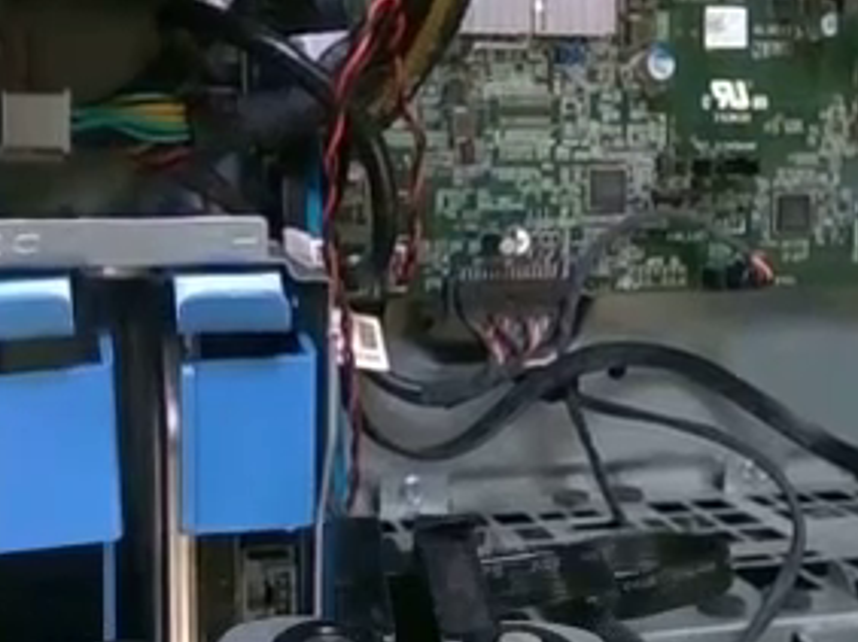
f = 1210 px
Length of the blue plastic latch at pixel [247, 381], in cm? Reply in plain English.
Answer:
Judging from the image, the blue plastic latch at pixel [247, 381] is about 4 cm long.
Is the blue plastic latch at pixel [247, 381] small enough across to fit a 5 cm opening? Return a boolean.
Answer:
true
